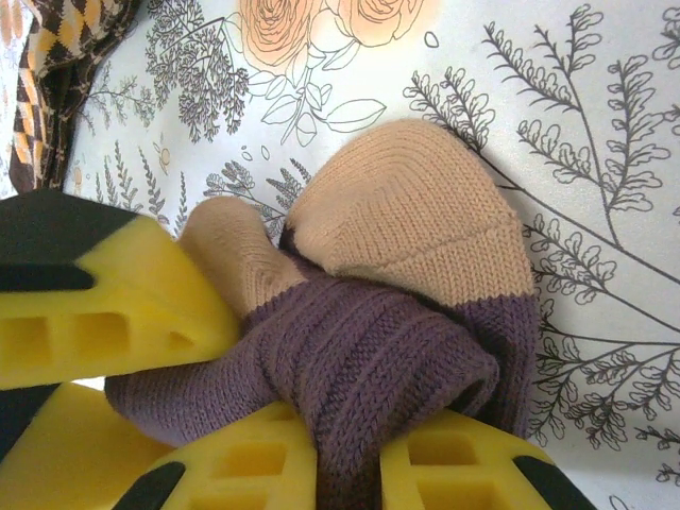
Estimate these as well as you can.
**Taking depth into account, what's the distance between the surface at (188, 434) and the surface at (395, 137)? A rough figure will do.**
81 mm

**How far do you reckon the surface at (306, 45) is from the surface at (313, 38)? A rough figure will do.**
3 mm

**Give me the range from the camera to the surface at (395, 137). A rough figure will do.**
94 mm

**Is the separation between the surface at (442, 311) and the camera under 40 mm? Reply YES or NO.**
NO

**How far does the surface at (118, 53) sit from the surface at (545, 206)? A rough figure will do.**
217 mm

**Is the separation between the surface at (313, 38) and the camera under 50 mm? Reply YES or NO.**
NO

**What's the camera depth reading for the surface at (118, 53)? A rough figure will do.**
206 mm

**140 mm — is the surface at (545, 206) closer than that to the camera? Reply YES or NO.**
YES

